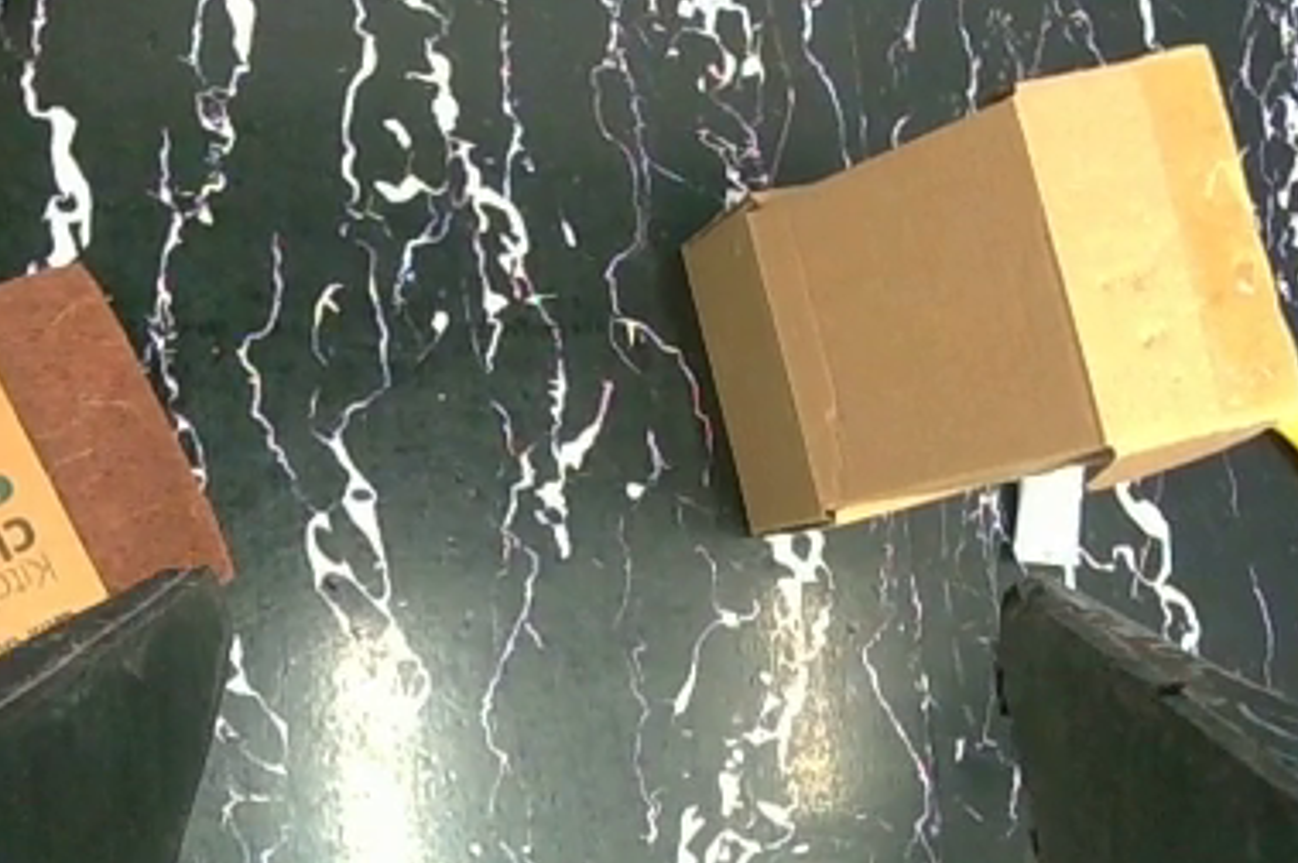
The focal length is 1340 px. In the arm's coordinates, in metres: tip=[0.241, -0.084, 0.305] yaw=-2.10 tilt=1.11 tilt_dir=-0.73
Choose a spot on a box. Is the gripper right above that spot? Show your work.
Box: pixel (1032, 292)
Where the gripper would land: (256, 662)
Gap right in the image: about 0.186 m
Gap up in the image: about 0.102 m
Image right, in the arm's axes = (cos(yaw), sin(yaw)) = (cos(-2.10), sin(-2.10)) = (-0.505, -0.863)
Image up, in the arm's axes = (-sin(yaw), cos(yaw)) = (0.863, -0.505)
Move = gap right * image right + gap up * image up = 0.186 * (-0.505, -0.863) + 0.102 * (0.863, -0.505) = (-0.006, -0.212) m
Goal = tip + move = (0.241, -0.084) + (-0.006, -0.212) = (0.235, -0.296) m
Length of the move = sqrt((-0.006)^2 + (-0.212)^2) = 0.212 m
Lined up (within 0.02 m)? 0.212 >= 0.02, so no
